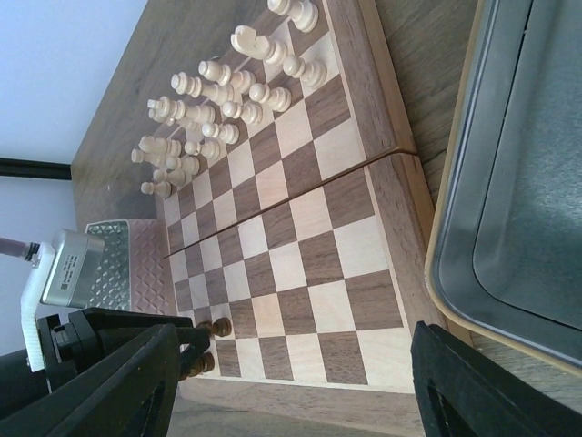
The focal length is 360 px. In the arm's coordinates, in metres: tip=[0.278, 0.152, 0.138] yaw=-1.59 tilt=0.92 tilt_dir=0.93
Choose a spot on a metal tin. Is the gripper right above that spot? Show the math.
Metal tin: pixel (533, 183)
Spot straight below the gripper: (452, 299)
Offset right in the image ~ 0.029 m
Offset up in the image ~ 0.054 m
Image right, in the arm's axes = (cos(yaw), sin(yaw)) = (cos(-1.59), sin(-1.59)) = (-0.019, -1.000)
Image up, in the arm's axes = (-sin(yaw), cos(yaw)) = (1.000, -0.019)
Move = offset right * image right + offset up * image up = 0.029 * (-0.019, -1.000) + 0.054 * (1.000, -0.019) = (0.053, -0.030) m
New position = tip + move = (0.278, 0.152) + (0.053, -0.030) = (0.331, 0.122) m
Distance to move = sqrt(0.053**2 + (-0.030)**2) = 0.061 m
Lined up (within 0.02 m)? 0.061 >= 0.02, so no
